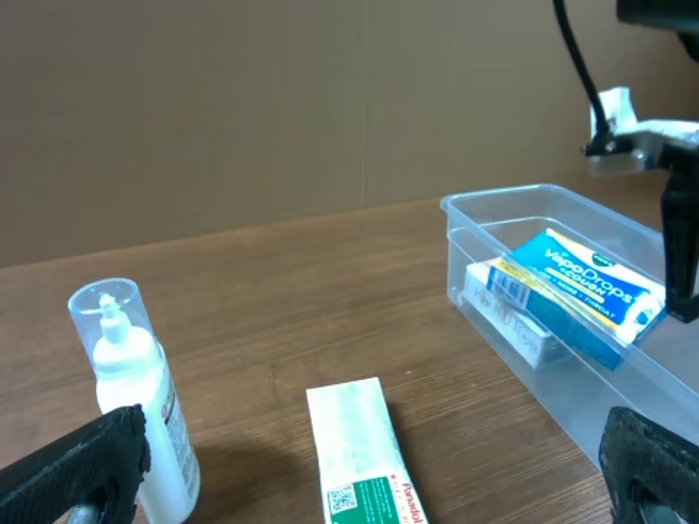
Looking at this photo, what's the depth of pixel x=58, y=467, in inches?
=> 2.9 inches
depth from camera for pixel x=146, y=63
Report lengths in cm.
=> 49.8 centimeters
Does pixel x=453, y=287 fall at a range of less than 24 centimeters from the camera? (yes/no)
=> no
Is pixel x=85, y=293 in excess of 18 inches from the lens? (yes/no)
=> no
